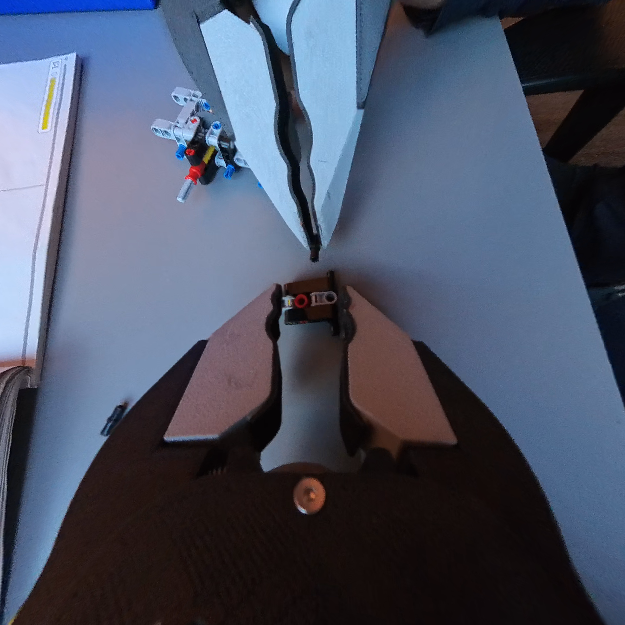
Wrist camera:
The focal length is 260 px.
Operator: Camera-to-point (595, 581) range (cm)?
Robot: 12.2 centimetres
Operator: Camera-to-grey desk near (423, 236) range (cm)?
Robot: 17.2 centimetres
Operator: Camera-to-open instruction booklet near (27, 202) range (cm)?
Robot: 18.4 centimetres
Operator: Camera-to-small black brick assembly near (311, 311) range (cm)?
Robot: 14.7 centimetres
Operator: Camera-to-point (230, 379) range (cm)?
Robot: 7.8 centimetres
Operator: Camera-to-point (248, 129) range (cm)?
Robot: 12.1 centimetres
